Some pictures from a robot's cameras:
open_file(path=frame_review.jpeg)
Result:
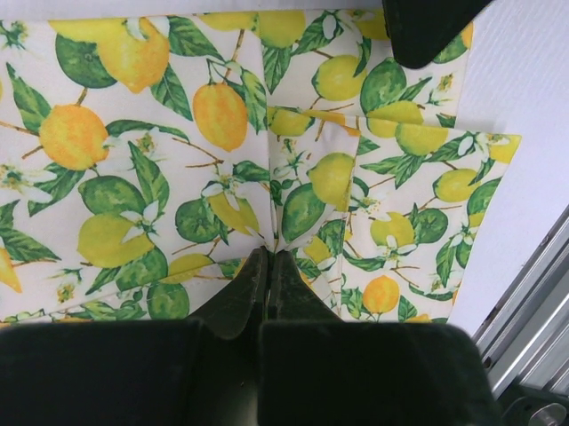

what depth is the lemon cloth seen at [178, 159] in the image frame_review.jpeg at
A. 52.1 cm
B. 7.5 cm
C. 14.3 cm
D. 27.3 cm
C. 14.3 cm
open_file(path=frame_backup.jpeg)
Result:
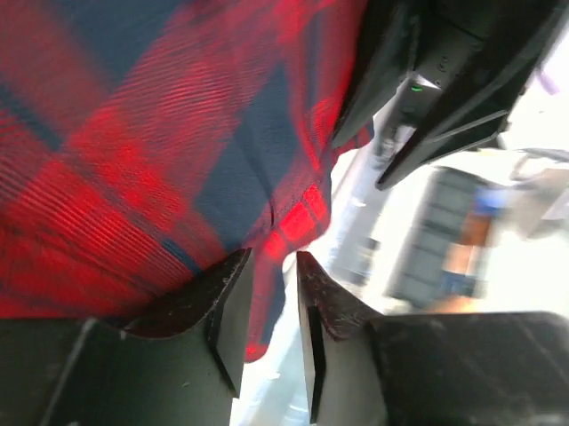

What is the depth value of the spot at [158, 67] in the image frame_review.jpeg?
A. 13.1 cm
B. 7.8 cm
A. 13.1 cm
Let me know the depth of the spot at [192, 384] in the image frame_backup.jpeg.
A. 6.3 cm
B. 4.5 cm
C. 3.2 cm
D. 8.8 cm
A. 6.3 cm
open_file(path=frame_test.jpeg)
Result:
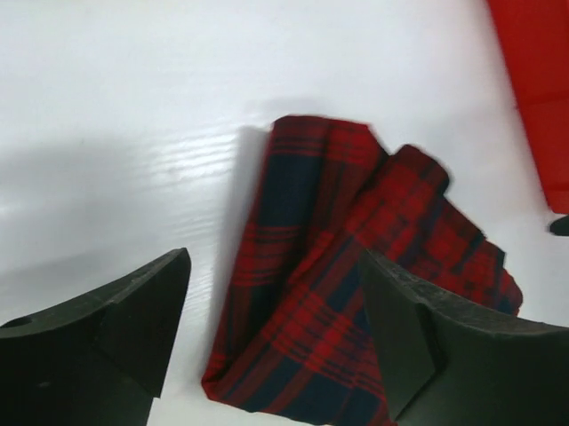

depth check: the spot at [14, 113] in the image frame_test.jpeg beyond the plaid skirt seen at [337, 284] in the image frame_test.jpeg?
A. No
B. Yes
A. No
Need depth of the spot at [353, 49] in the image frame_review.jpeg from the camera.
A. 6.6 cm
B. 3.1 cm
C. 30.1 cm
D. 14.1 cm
D. 14.1 cm
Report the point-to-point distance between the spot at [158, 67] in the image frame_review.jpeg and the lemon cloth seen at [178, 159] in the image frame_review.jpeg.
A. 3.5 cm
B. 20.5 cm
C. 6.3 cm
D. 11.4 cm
A. 3.5 cm
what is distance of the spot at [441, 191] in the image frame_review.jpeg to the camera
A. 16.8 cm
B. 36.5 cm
A. 16.8 cm
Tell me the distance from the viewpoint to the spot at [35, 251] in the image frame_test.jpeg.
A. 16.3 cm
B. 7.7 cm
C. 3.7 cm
A. 16.3 cm
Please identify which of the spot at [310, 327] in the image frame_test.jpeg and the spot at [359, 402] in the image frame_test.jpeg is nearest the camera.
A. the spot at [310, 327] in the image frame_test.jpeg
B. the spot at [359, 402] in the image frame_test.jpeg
A. the spot at [310, 327] in the image frame_test.jpeg
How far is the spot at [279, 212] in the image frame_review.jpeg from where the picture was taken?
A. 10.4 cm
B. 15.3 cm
B. 15.3 cm
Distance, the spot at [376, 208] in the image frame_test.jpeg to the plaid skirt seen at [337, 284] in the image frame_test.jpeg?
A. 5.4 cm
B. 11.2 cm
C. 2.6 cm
A. 5.4 cm
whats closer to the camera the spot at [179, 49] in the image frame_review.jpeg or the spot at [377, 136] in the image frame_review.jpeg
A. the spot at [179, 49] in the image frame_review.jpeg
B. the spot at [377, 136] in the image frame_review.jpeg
A. the spot at [179, 49] in the image frame_review.jpeg
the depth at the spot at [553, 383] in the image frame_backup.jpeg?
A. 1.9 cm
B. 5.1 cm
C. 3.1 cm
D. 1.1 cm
C. 3.1 cm
